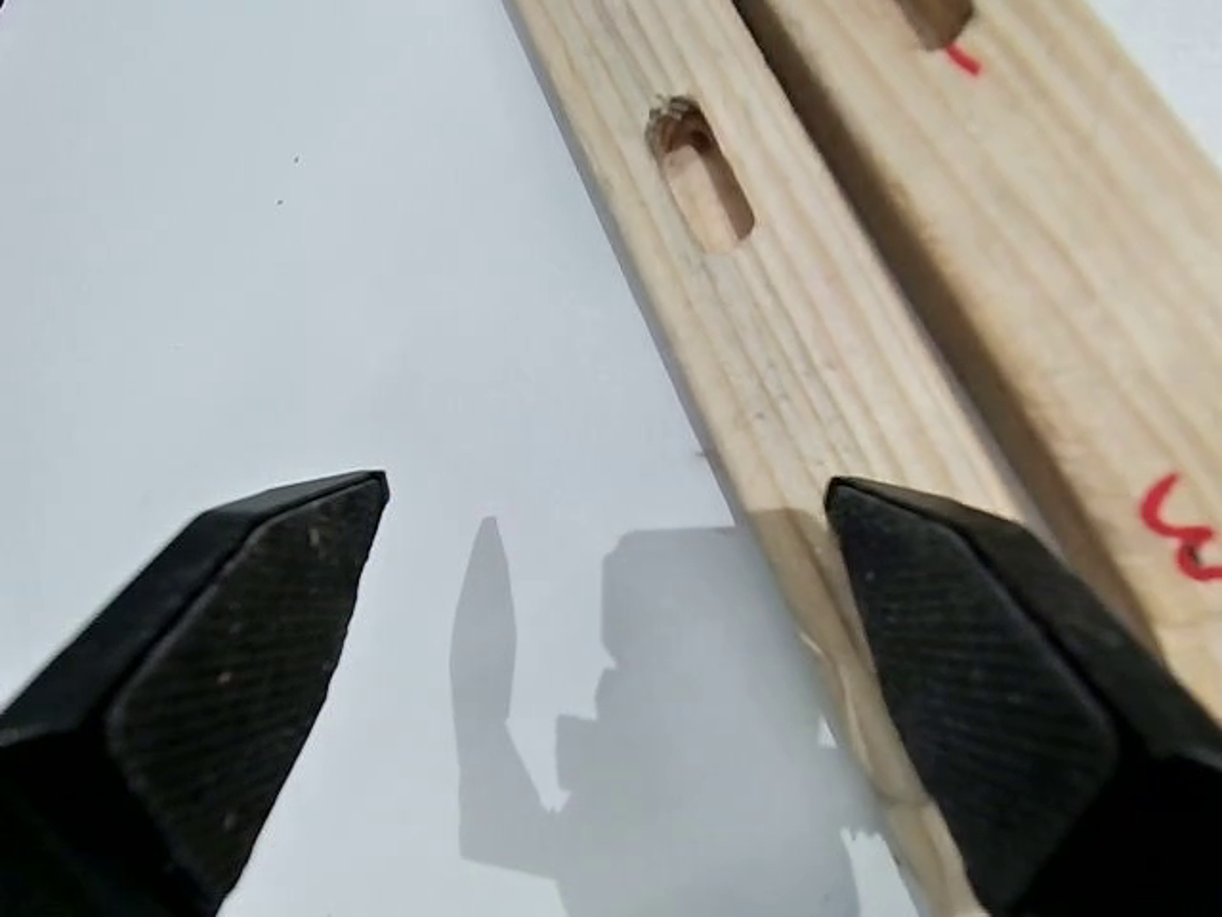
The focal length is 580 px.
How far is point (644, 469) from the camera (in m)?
0.13
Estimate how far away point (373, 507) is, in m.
0.10
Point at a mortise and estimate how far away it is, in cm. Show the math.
Position in the image: (699, 174)
Edge pixels: (660, 99), (733, 244)
Apparent span = √((733 - 660)² + (244 - 99)²) = 162 px
Real span ≈ 3.3 cm
Distance = focal length · real span / apparent span = 580 · 3.3 / 162 = 11.8 cm
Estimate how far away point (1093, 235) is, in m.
0.09
